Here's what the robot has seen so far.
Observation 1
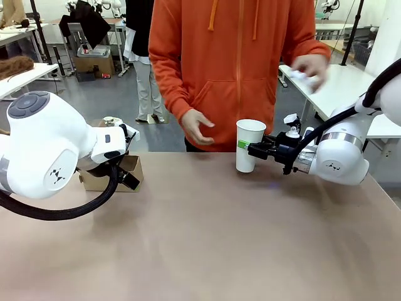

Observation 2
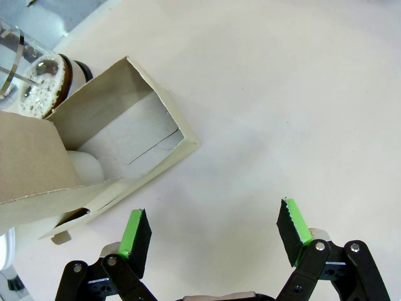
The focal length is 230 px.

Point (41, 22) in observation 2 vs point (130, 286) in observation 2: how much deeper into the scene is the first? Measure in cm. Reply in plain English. With point (130, 286) in observation 2 set to zero depth, point (41, 22) in observation 2 sits at 22cm.
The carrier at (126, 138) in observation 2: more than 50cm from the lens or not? No.
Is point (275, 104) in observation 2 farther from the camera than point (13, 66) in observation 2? Yes.
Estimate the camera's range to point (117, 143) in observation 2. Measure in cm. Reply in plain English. Point (117, 143) in observation 2 appears at a camera distance of 25cm.
